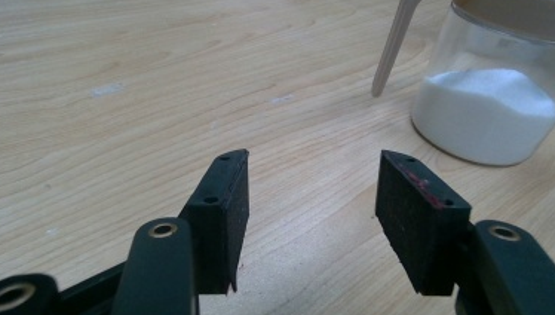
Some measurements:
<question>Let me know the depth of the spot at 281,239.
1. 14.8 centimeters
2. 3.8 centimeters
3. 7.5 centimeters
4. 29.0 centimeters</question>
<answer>1</answer>
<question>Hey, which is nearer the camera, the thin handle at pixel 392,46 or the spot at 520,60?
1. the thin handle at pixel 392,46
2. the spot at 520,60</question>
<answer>2</answer>
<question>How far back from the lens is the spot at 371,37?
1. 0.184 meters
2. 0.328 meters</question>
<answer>2</answer>
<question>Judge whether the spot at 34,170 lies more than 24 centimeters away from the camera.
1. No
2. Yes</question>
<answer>1</answer>
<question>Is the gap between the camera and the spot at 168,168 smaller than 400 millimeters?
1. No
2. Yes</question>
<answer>2</answer>
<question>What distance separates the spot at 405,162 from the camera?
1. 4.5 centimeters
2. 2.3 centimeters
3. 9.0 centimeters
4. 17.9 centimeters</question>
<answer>3</answer>
